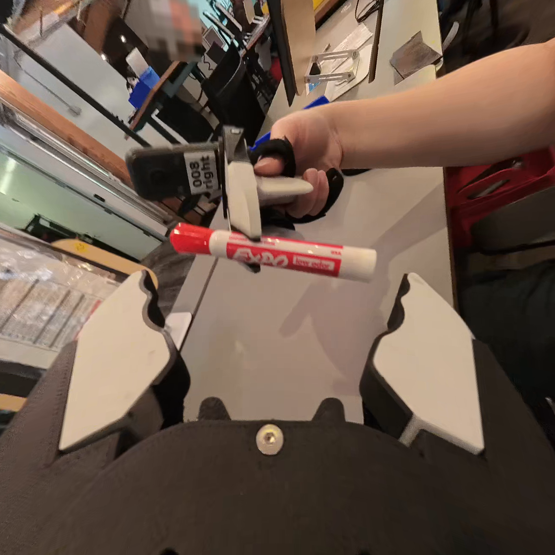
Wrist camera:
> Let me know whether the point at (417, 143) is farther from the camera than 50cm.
No
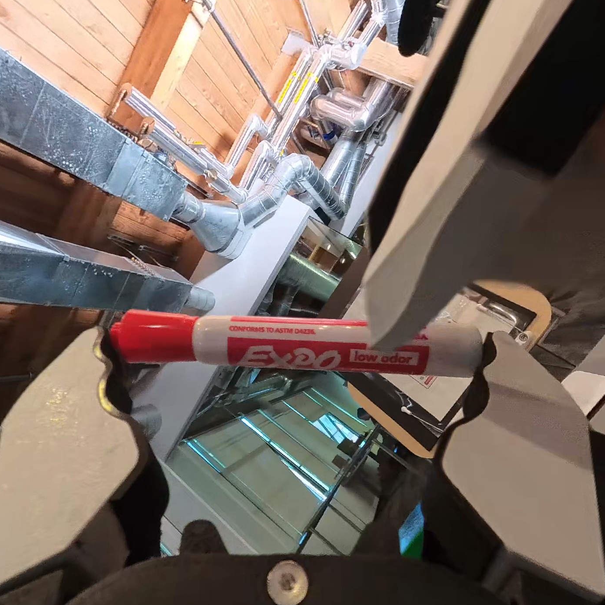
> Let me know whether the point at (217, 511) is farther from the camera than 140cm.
Yes
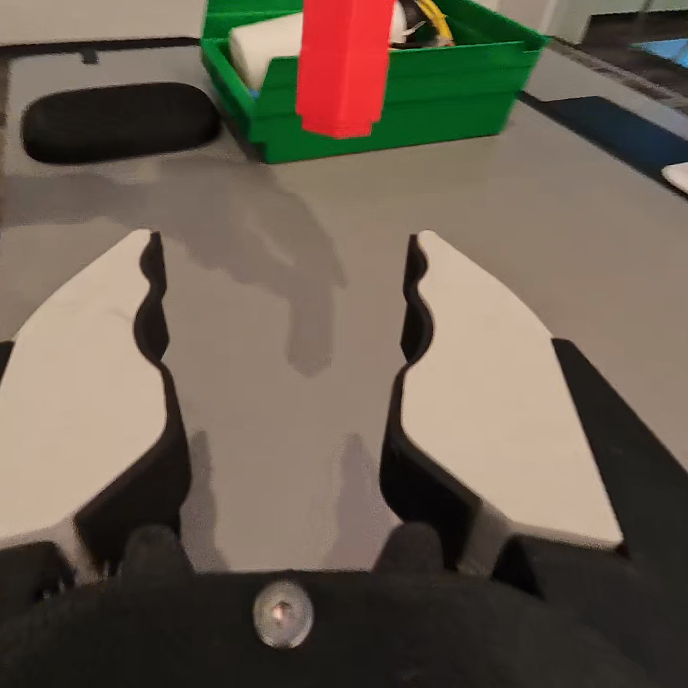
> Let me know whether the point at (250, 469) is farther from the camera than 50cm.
No
